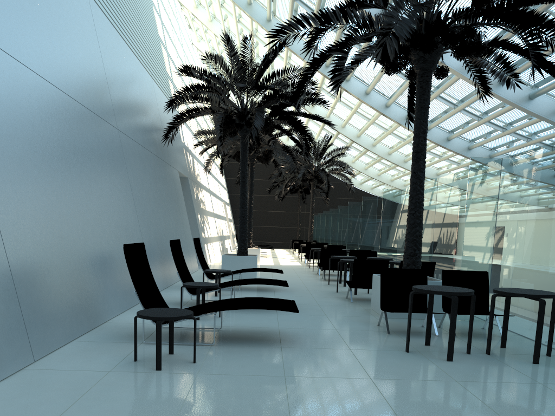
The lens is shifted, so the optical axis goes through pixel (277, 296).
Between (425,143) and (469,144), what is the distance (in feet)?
42.9

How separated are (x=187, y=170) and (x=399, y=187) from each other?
723 inches

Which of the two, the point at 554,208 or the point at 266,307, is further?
the point at 554,208

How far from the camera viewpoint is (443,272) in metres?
7.11

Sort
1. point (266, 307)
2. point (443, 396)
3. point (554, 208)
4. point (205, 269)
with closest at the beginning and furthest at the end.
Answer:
point (443, 396)
point (266, 307)
point (554, 208)
point (205, 269)

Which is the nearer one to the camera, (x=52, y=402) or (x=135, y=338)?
(x=52, y=402)

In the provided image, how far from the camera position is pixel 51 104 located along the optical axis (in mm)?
6206

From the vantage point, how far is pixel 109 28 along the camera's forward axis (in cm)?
996

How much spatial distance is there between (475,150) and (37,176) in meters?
18.3

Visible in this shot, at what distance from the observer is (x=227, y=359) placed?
4990 mm

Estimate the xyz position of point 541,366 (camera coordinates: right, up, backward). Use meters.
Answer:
(2.89, -0.77, -5.17)

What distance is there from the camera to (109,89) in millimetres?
9089

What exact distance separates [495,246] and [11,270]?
22.5ft

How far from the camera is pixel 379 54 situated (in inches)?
247

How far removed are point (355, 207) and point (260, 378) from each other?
15386mm

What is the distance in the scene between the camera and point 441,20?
22.9ft

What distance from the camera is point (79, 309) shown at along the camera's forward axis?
5873mm

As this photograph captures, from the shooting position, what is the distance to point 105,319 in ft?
21.9

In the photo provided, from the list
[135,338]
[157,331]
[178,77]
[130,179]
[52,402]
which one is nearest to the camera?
[52,402]

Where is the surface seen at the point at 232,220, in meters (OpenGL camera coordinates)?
(-3.50, 5.86, -36.56)

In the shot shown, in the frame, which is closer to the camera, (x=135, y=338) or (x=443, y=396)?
(x=443, y=396)

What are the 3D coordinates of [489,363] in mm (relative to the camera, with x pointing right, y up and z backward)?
(2340, -745, -5225)

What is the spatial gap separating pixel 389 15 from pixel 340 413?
17.5 ft
